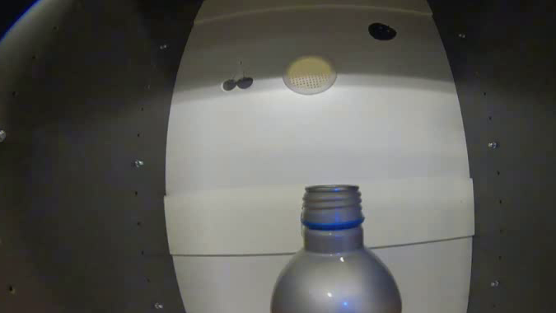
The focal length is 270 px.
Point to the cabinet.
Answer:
(68,237)

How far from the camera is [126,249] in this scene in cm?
19.8

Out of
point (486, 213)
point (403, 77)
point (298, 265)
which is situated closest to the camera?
point (298, 265)

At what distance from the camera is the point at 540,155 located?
4.75 inches

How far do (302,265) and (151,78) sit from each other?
0.895 ft

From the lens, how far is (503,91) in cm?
16.4

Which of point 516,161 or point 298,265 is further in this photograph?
point 516,161

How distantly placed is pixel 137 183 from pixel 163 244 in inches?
3.11

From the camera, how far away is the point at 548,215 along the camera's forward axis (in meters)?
0.107

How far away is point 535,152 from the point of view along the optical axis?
12.6 cm

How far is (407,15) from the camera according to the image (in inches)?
11.64

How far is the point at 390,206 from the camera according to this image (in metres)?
0.226

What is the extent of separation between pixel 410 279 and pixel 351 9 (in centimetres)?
39.3

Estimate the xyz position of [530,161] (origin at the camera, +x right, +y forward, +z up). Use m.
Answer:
(0.187, 0.132, 0.008)

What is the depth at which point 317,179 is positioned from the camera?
24.6 cm

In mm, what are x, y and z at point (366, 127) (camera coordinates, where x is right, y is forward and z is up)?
(86, 253, 35)

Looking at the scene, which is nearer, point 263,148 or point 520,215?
point 520,215

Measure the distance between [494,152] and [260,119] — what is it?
233 millimetres
